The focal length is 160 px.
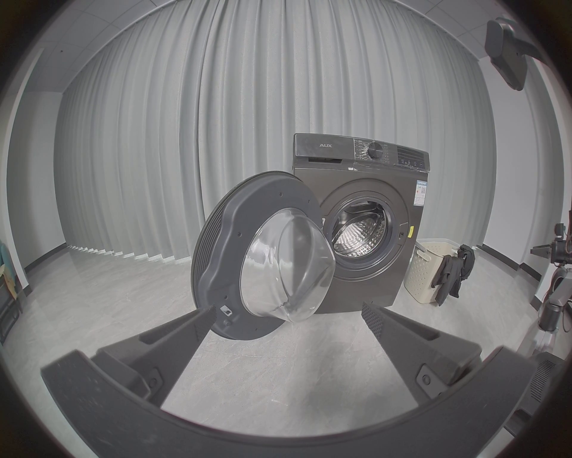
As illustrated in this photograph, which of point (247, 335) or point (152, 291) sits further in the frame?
point (152, 291)

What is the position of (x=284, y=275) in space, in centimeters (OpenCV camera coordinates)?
(-0.2, 8.6, 28.1)

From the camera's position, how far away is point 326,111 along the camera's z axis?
0.891 meters

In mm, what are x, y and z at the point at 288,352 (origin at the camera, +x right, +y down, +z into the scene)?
(11, 527, 553)

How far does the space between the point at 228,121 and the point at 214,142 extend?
17.9cm

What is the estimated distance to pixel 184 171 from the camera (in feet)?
3.144

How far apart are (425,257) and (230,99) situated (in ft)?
5.141

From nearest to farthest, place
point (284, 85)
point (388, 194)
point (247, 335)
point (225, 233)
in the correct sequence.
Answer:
point (225, 233), point (247, 335), point (388, 194), point (284, 85)

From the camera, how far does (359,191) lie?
0.542m

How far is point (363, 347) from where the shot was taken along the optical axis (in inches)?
21.28

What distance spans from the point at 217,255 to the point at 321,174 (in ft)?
1.432

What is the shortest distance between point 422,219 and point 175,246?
2.236 metres

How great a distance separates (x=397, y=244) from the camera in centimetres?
60.6

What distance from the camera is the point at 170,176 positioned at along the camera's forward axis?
0.984m

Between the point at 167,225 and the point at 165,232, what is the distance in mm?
121

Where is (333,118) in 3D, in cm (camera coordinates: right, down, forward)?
(32.5, -74.8, 88.7)

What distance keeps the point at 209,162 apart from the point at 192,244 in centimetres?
64.7

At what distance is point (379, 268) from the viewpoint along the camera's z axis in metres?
0.644

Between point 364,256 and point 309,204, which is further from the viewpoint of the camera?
point 364,256

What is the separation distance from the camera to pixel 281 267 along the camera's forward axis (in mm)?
282

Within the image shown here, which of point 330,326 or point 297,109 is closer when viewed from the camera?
point 330,326

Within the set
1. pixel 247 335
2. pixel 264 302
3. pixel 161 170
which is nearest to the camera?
pixel 264 302

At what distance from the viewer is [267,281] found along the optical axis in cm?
28.0
